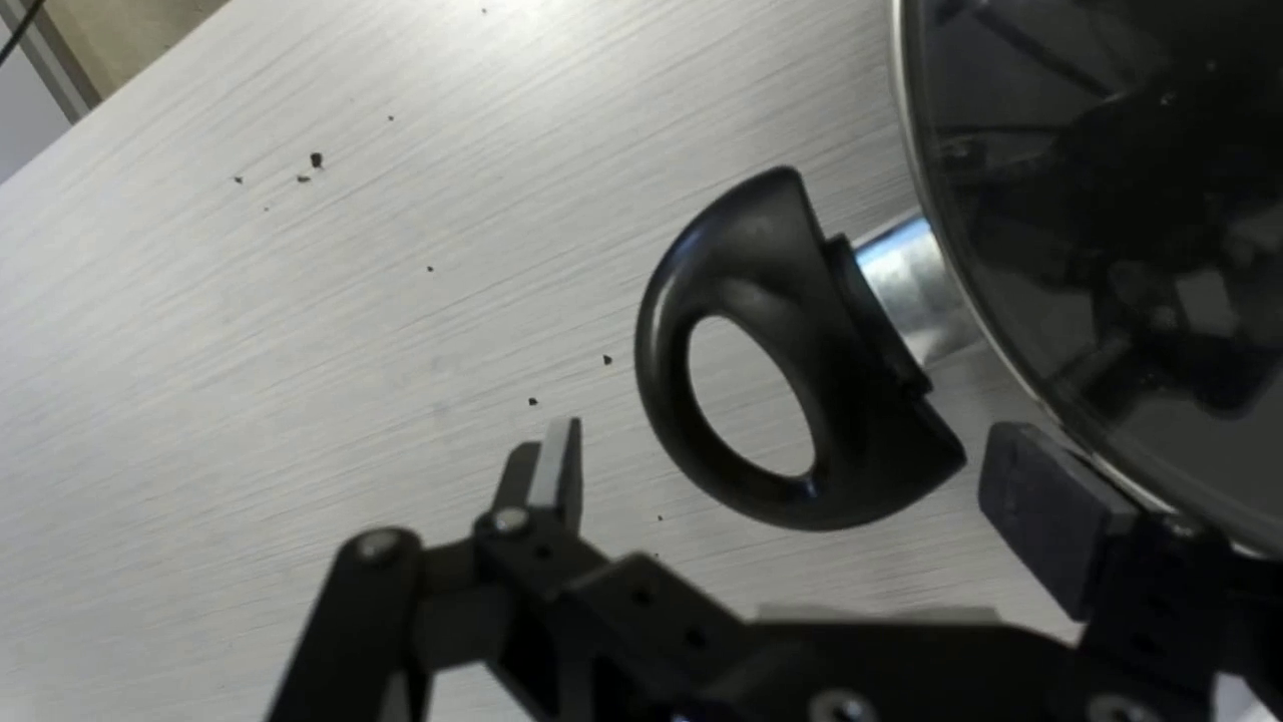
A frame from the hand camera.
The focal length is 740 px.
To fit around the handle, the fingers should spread 5.9 centimeters.
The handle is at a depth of 16.2 centimeters.
